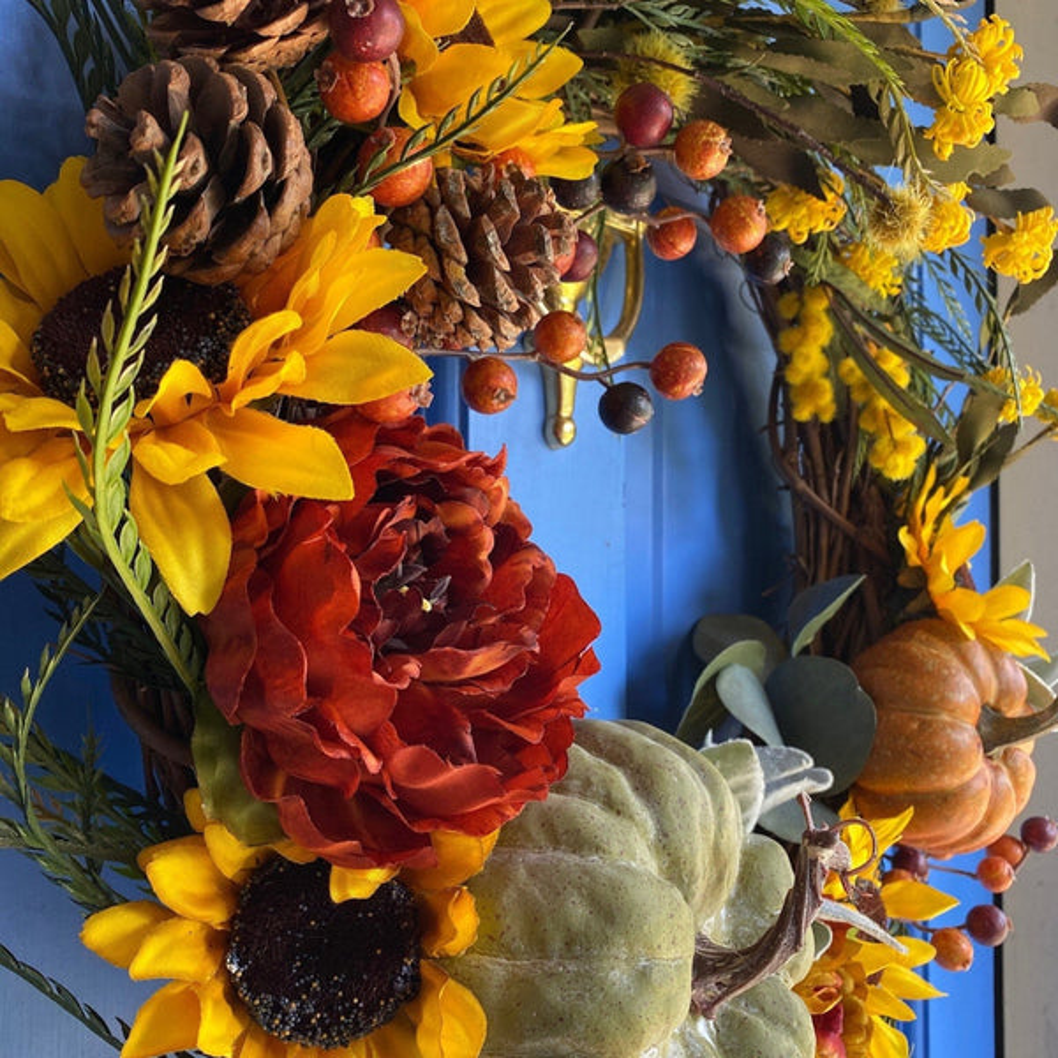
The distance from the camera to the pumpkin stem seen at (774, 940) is 53.2 cm.
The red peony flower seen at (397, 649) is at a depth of 48.2 cm.
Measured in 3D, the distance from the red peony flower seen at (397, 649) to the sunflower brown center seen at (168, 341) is 10.0 cm.
